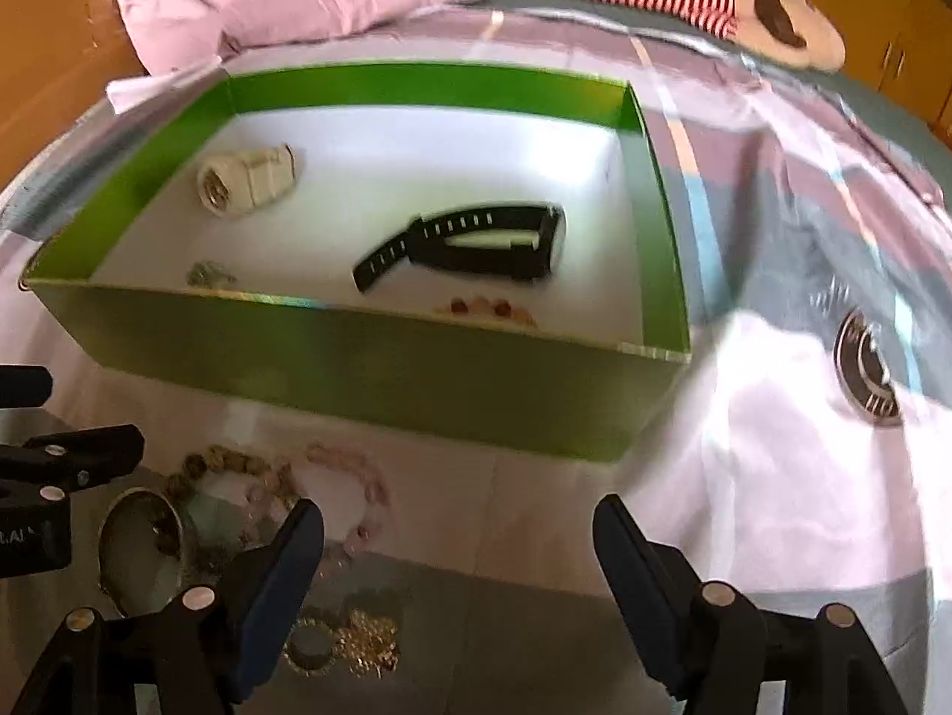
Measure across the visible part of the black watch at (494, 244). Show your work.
Physical size ~ 9.0 cm
Endpoints: (372, 252), (562, 240)
Size in the image = sqrt((562 - 372)**2 + (252 - 240)**2) = 190 px
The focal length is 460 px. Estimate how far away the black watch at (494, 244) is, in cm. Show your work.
Depth = focal length * physical size / size in the image = 460 * 9.0 / 190 = 21.8 cm
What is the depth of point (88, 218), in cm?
16.8
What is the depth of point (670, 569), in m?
0.08
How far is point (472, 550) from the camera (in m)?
0.16
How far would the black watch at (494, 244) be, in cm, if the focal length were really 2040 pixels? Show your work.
Depth = focal length * physical size / size in the image = 2040 * 9.0 / 190 = 96.6 cm
